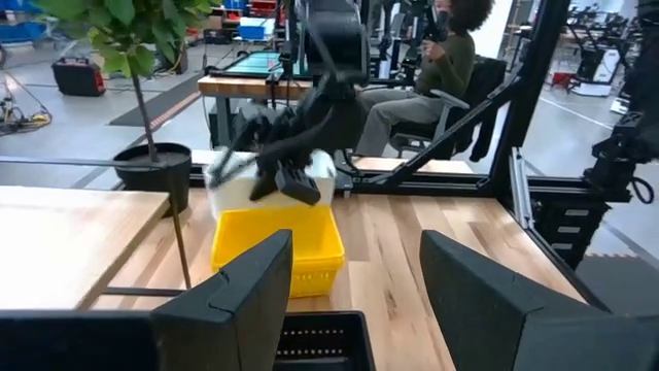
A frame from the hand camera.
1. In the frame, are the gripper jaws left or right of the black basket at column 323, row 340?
Right.
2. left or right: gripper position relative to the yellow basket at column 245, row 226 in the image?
Right.
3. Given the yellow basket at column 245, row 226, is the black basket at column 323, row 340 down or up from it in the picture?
Down.
